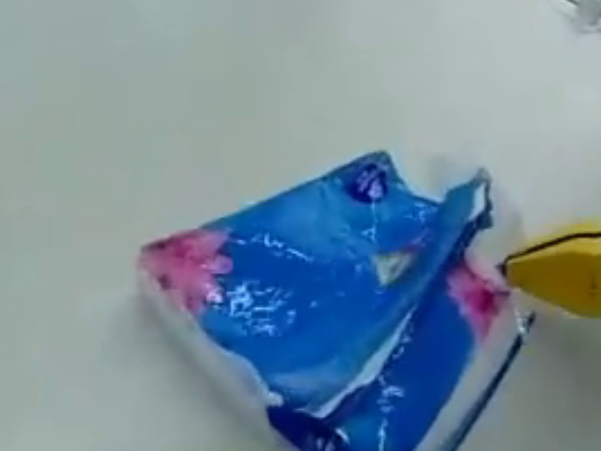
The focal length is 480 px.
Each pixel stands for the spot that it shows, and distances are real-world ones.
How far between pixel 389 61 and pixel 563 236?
169 millimetres

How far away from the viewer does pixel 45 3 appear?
8.70 inches

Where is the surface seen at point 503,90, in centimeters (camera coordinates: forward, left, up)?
(32.5, -15.2, 10.4)

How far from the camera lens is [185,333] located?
5.14 inches

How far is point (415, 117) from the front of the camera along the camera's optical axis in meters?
0.255

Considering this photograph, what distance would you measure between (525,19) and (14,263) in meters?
0.588

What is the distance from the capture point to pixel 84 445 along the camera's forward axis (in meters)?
0.109

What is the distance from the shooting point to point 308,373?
0.117 m

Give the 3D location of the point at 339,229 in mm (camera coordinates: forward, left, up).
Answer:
(158, -13, -1)

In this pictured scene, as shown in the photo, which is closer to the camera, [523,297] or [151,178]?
[151,178]

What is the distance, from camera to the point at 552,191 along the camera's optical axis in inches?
10.37

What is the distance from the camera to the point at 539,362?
178mm

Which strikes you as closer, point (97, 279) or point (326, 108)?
point (97, 279)

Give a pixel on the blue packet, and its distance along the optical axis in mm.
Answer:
[339, 306], 136 mm

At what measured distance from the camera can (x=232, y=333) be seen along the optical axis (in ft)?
0.394

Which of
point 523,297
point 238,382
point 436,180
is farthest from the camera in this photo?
point 436,180

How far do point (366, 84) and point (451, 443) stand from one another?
0.194 m

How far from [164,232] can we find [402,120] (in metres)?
0.148
